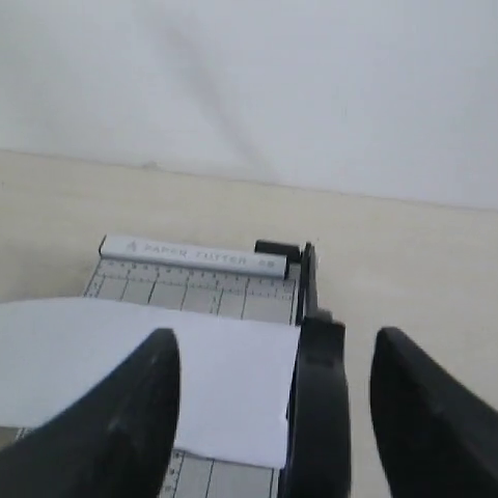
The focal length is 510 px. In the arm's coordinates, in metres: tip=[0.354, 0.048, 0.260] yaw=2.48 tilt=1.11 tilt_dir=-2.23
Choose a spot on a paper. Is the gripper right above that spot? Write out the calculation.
Paper: pixel (26, 357)
Spot straight below the gripper: below the picture
Error right in the picture ≈ -0.187 m
Error up in the picture ≈ 0.137 m
Picture right, in the arm's axes = (cos(yaw), sin(yaw)) = (cos(2.48), sin(2.48)) = (-0.789, 0.614)
Picture up, in the arm's axes = (-sin(yaw), cos(yaw)) = (-0.614, -0.789)
Move = error right × picture right + error up × picture up = -0.187 × (-0.789, 0.614) + 0.137 × (-0.614, -0.789) = (0.063, -0.223) m
Target = tip + move = (0.354, 0.048) + (0.063, -0.223) = (0.417, -0.175) m
Distance to move = √(0.063² + (-0.223)²) = 0.232 m
Lined up (within 0.02 m)? 0.232 ≥ 0.02, so no
